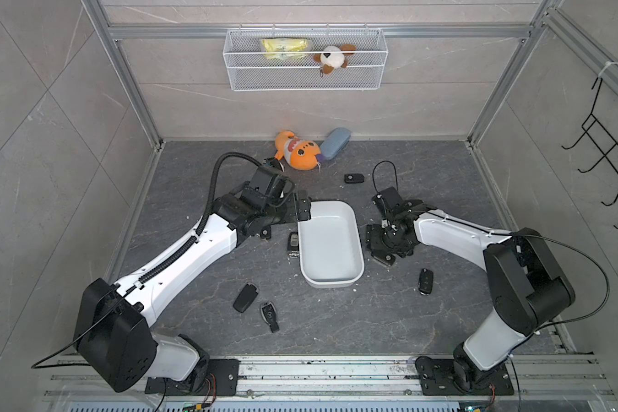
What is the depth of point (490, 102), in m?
1.13
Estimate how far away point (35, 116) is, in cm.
71.1
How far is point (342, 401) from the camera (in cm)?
72.4
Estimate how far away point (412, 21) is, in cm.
93.3
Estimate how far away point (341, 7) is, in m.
0.90
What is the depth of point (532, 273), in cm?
50.4
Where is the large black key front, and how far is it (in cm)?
(246, 296), 86.6 cm
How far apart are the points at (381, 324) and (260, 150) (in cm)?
67.6
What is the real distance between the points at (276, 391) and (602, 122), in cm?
95.3
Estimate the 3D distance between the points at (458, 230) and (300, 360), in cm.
48.2
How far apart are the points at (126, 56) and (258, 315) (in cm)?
84.1
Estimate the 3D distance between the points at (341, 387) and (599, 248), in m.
0.67
